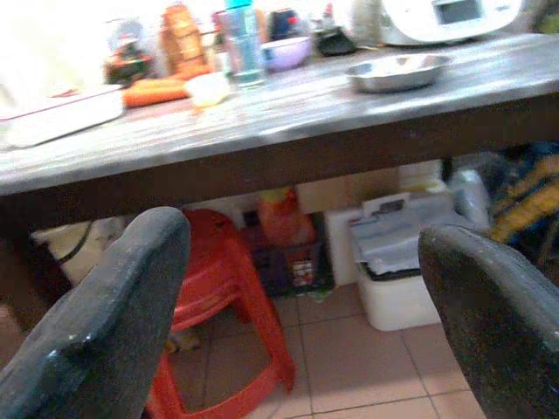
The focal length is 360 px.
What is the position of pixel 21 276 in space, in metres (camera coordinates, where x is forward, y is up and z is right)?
(0.612, -0.118, -0.451)

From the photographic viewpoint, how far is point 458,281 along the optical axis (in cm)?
8.0

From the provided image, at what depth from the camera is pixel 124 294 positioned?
0.063 metres

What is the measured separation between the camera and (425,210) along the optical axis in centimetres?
100.9

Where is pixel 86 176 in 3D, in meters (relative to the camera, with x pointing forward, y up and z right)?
(0.485, 0.043, -0.269)

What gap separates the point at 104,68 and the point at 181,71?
0.189 meters

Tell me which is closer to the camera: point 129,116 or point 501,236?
point 129,116

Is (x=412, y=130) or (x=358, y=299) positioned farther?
(x=358, y=299)

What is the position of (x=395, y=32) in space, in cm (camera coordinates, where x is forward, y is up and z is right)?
(84.2, 41.6, 26.6)

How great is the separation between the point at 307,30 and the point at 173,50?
37.1 centimetres

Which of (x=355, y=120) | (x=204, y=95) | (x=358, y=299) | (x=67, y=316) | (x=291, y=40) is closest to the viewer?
(x=67, y=316)

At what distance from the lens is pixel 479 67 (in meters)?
0.563

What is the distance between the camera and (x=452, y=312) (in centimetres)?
8.4

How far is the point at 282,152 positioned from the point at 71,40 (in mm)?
885

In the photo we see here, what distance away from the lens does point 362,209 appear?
1027mm

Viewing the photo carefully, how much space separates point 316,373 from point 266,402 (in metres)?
0.147

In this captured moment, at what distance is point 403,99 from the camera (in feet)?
1.570

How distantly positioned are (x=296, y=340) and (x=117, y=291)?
1036mm

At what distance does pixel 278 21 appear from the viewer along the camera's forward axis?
961 millimetres

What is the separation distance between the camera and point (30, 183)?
490 mm

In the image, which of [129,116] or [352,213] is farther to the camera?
[352,213]

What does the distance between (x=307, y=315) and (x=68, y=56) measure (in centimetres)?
102.7

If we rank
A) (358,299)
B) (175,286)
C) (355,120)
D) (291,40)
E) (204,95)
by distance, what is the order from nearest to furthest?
(175,286) < (355,120) < (204,95) < (291,40) < (358,299)
